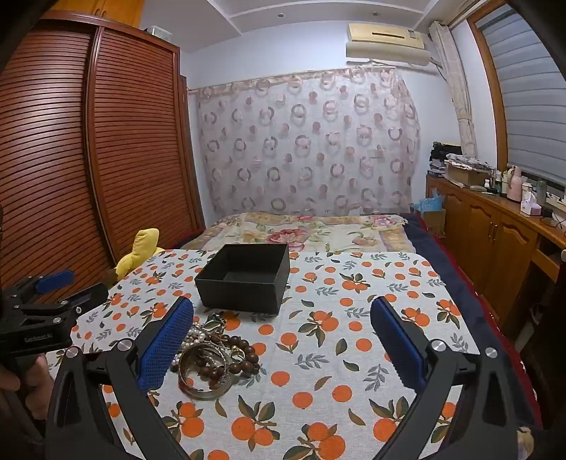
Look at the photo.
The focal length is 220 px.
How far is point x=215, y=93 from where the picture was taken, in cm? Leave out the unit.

192

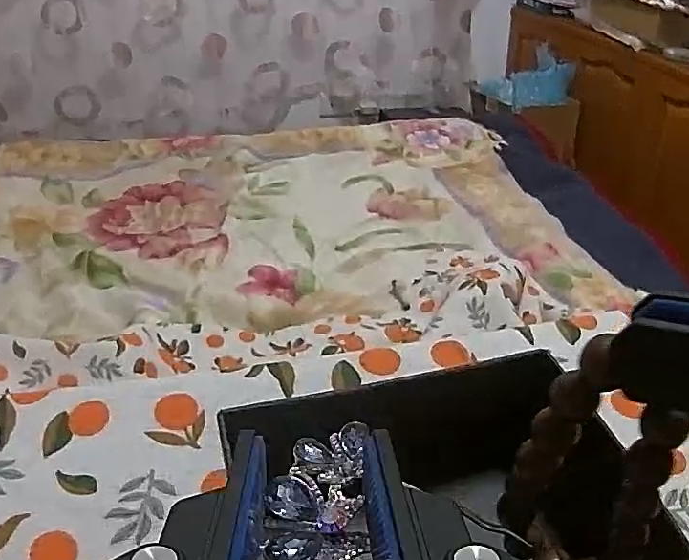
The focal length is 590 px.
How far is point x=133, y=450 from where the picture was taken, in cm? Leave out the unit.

24

